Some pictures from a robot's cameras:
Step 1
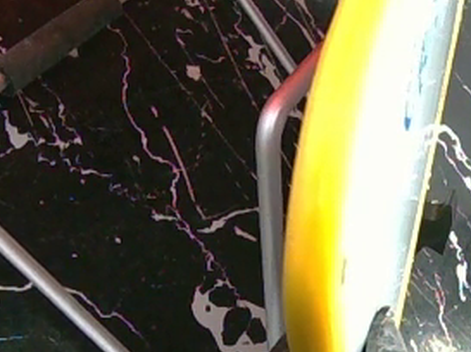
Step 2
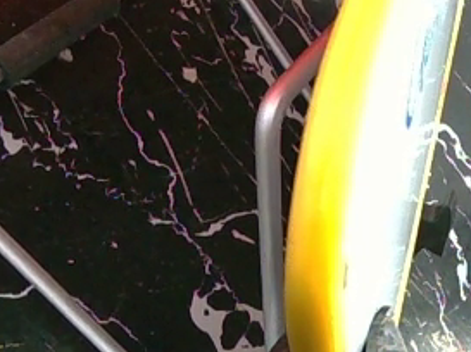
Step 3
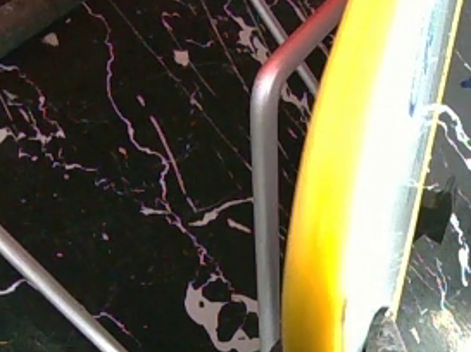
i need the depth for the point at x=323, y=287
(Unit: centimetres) 7.6
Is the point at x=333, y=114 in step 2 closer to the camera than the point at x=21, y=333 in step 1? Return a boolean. true
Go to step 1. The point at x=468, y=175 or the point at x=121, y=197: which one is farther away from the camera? point at x=468, y=175
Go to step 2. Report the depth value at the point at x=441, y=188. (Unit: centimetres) 35.9
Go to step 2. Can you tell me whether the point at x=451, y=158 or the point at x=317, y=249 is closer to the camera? point at x=317, y=249
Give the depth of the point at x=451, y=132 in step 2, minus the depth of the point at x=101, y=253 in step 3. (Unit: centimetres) 16.0
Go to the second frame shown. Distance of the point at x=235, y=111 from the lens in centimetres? 27.7
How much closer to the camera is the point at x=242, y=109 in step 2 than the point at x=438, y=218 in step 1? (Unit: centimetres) 5.6
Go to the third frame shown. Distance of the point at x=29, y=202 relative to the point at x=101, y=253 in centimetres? 2.6
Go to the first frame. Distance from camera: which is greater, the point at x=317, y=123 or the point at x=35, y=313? point at x=35, y=313
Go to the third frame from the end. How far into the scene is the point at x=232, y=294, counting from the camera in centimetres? 25.4
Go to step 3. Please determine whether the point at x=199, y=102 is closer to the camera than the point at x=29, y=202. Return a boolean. false
